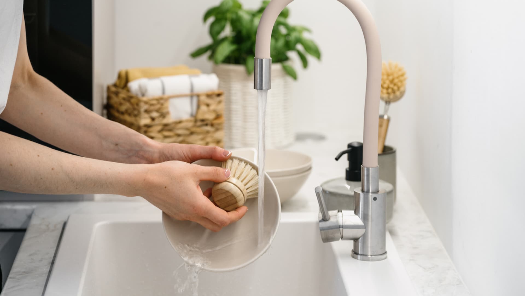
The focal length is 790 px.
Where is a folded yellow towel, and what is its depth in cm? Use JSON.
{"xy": [151, 73], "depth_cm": 164.6}
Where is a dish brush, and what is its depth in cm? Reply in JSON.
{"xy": [390, 95], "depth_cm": 144.4}
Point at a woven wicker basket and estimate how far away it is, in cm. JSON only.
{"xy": [162, 121], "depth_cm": 158.7}
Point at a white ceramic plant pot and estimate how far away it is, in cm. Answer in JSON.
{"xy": [248, 108], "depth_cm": 177.6}
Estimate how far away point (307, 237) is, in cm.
133.0
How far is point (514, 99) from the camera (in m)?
1.072
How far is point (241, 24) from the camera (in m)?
1.755
